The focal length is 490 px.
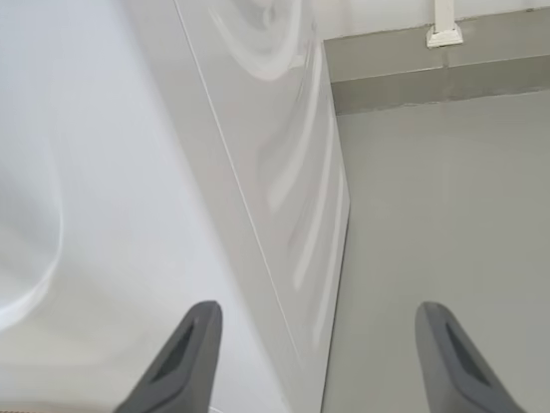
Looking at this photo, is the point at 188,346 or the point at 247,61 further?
the point at 247,61

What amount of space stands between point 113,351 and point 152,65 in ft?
0.814

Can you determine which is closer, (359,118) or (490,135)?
(490,135)

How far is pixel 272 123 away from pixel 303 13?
0.605 ft

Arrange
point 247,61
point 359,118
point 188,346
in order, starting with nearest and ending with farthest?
point 188,346
point 247,61
point 359,118

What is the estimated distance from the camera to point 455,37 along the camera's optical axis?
0.947m

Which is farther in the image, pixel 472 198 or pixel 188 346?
pixel 472 198

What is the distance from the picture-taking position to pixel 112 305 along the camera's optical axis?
1.138 feet

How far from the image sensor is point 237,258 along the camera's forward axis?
0.312 m

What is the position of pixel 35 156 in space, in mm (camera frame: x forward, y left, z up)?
(292, 138, 29)

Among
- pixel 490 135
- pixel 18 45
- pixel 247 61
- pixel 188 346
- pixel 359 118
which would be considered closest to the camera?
pixel 188 346

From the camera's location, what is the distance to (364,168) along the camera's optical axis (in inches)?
33.20

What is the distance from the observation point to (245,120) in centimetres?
33.8

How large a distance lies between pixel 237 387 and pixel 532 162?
0.594m

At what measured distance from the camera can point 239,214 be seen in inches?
12.59

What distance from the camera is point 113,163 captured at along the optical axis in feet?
0.872

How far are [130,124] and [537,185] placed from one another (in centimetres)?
63.7

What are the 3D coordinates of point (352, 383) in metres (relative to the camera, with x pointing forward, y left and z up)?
(0.518, -0.085, -0.193)

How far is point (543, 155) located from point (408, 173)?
20.8 centimetres

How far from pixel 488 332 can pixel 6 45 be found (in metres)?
0.508

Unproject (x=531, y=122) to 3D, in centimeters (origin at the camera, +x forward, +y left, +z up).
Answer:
(82.1, -44.0, 14.4)

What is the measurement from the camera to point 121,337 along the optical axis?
1.223 feet

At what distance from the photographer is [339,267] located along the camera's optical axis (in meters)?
0.631
